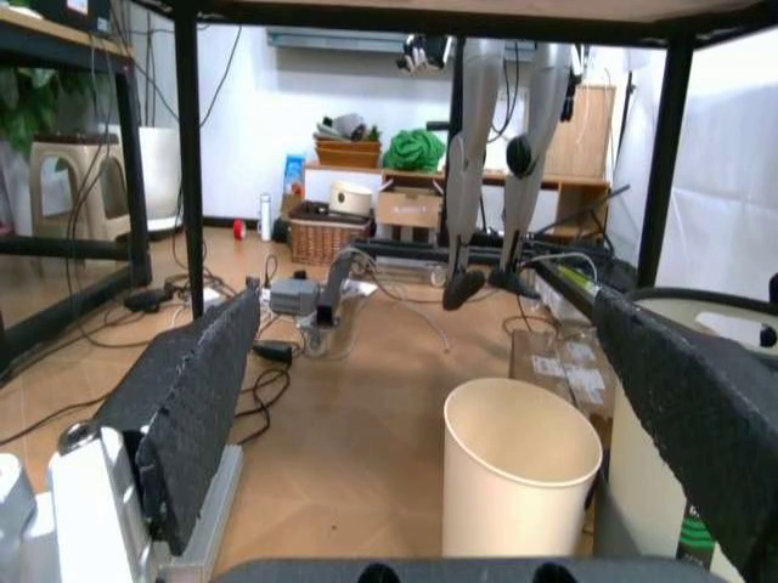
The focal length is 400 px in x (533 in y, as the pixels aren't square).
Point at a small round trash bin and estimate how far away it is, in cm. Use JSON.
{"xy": [523, 462], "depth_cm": 67.5}
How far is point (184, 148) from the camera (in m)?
0.95
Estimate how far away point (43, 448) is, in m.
0.87
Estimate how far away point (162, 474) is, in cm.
7.2
